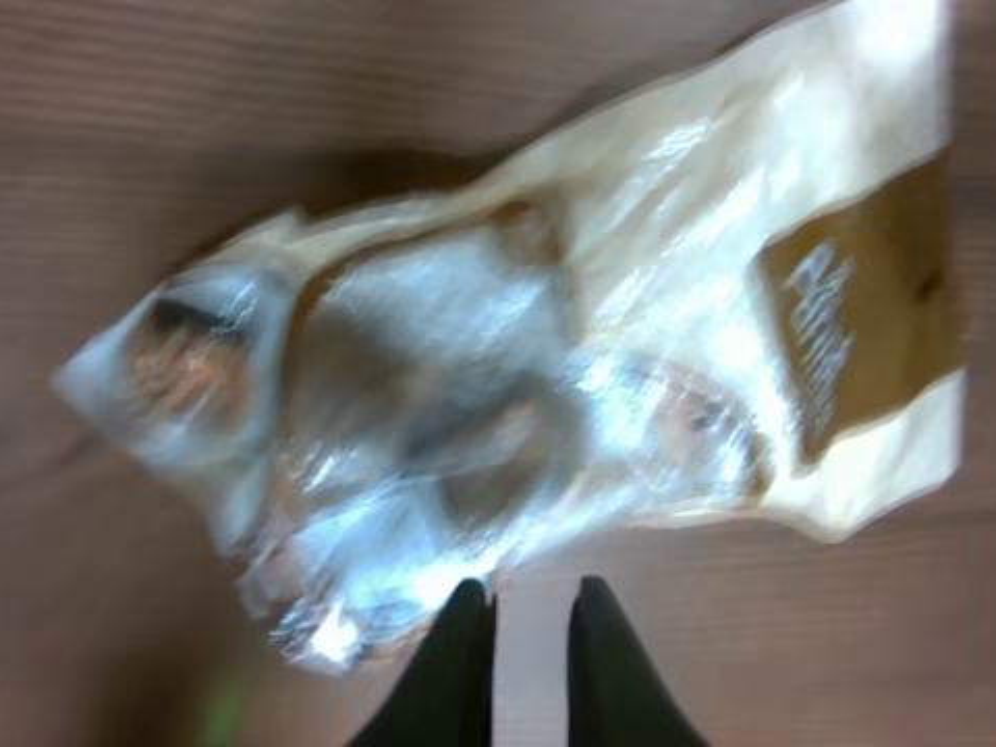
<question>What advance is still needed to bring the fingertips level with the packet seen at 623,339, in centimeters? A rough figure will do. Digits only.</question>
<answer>10</answer>
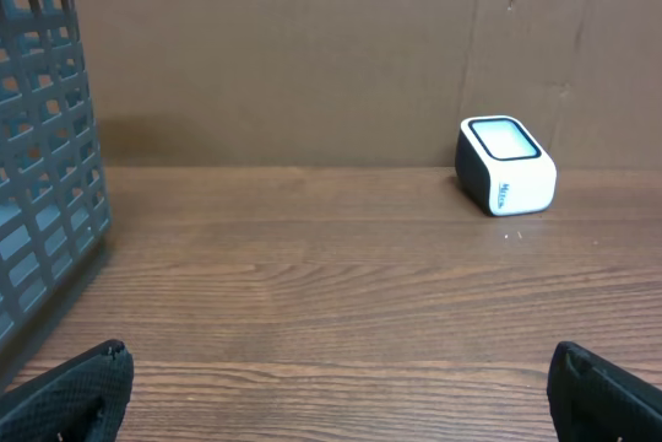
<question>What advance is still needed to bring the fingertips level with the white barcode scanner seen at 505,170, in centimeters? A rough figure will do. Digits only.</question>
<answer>37</answer>
